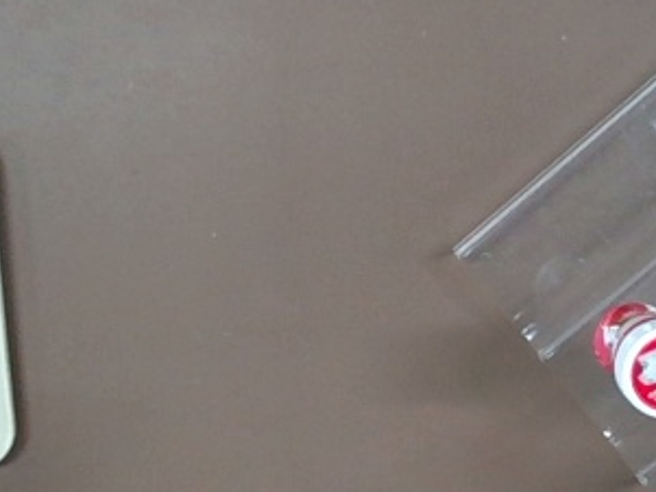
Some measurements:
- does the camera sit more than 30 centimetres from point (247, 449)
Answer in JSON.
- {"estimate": true}
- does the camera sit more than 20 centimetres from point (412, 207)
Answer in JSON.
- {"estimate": true}
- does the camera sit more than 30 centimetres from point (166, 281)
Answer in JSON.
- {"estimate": true}
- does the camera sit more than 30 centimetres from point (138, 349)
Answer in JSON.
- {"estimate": true}
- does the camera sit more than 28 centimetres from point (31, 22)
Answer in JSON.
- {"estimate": true}
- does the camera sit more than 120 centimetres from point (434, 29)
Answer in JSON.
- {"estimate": false}
